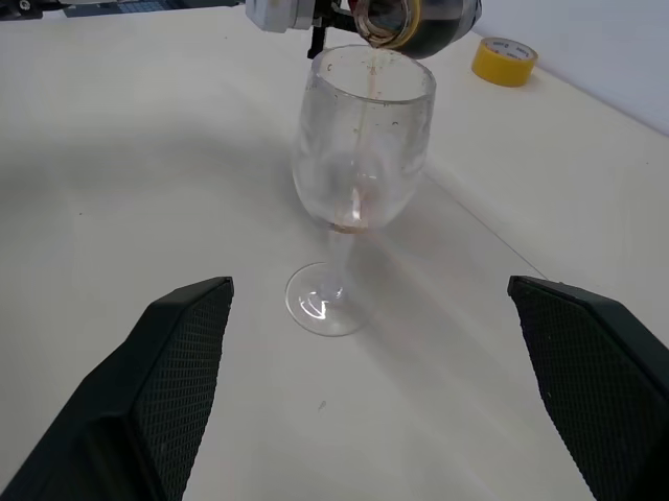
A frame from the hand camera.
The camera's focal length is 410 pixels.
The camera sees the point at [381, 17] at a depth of 25.5 centimetres.
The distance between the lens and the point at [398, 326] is 31.2 centimetres.
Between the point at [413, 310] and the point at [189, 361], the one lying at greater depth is the point at [413, 310].
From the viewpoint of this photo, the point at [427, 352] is 30.0 centimetres away.
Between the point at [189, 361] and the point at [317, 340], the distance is 22.5 centimetres.
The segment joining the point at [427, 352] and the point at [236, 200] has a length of 21.2 centimetres.
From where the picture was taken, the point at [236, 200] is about 38.0 centimetres away.
